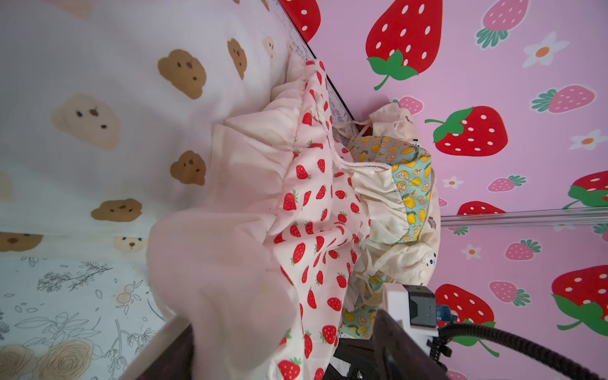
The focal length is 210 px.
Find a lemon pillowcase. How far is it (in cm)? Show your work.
Position in the image: (385, 149)
Opposite edges: (381, 136), (424, 221)
Span in the image = sqrt((424 - 381)**2 + (221 - 136)**2) = 95 px
Physical span ~ 17.4 cm
Depth = focal length * physical span / span in the image = 210 * 17.4 / 95 = 38.5 cm
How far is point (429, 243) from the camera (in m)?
0.408
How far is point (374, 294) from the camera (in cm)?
44.0
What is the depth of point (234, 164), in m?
0.220
